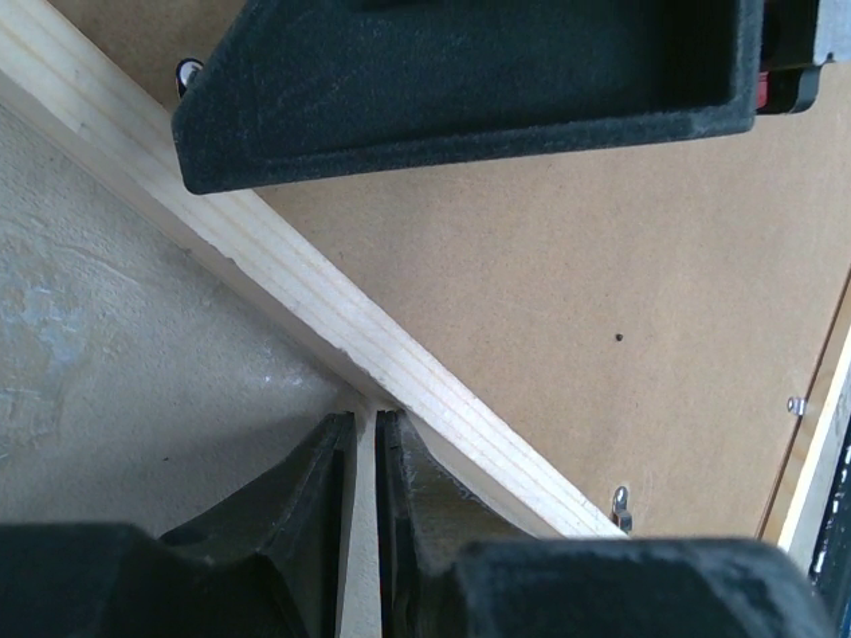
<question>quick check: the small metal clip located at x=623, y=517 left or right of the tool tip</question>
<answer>Right</answer>
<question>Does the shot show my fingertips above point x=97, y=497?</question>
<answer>Yes</answer>
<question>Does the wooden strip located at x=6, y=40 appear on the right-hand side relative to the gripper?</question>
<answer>No</answer>
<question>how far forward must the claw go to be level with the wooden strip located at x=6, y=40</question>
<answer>1.4 centimetres</answer>
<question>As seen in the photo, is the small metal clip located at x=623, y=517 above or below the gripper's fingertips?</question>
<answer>Below</answer>
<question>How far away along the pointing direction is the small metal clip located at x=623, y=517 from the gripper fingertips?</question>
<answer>1.1 centimetres</answer>
